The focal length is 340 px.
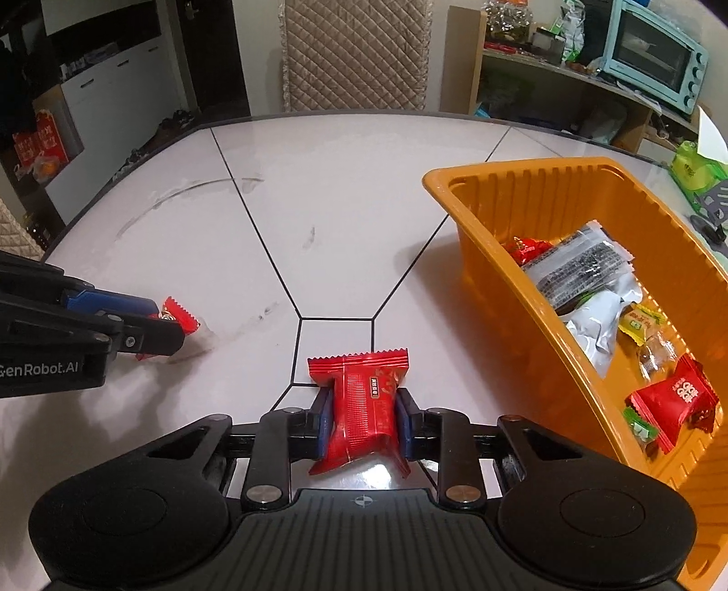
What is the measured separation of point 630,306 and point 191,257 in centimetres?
34.0

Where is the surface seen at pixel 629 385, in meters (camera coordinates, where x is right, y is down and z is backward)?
(0.177, 0.047, -0.172)

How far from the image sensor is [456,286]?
0.23 meters

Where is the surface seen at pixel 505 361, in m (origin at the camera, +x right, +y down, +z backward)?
(0.085, 0.028, -0.190)

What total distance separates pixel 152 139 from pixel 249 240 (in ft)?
8.57

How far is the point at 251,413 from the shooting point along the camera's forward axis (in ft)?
0.57

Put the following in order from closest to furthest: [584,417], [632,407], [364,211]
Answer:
1. [584,417]
2. [632,407]
3. [364,211]

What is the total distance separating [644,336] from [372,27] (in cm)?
99.0

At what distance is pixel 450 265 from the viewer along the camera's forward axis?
236 mm

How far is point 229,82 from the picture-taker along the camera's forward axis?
214.1 centimetres

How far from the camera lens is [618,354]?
0.18m

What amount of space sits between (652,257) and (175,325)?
350 mm

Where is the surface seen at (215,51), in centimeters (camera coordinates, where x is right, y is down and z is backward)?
(-118.8, -210.1, -190.1)

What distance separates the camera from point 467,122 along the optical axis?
1.303ft

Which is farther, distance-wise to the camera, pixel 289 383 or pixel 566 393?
pixel 289 383

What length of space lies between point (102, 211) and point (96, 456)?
0.30m

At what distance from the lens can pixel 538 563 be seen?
1.43 inches

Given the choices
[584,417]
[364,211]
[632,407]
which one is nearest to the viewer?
[584,417]

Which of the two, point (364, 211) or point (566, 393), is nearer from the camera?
point (566, 393)

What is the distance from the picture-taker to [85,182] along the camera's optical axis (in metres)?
1.44

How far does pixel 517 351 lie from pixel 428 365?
5.5cm

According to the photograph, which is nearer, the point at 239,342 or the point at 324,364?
the point at 324,364

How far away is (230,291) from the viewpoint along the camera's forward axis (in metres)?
0.23
